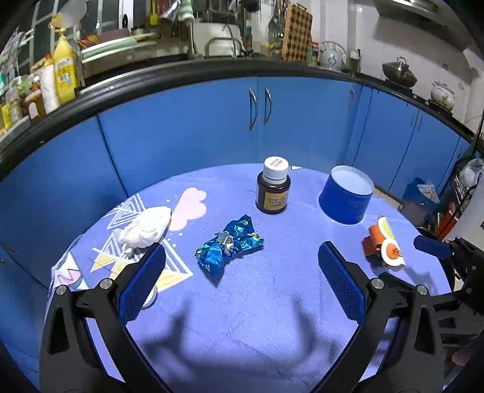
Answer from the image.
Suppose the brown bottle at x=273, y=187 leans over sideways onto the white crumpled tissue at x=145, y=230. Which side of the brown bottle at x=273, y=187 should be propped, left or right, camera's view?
left

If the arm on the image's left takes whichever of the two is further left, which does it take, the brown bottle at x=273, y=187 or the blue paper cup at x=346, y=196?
the brown bottle

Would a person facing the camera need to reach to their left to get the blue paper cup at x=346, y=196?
yes

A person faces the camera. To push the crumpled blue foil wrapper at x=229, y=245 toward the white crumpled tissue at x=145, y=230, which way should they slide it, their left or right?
right

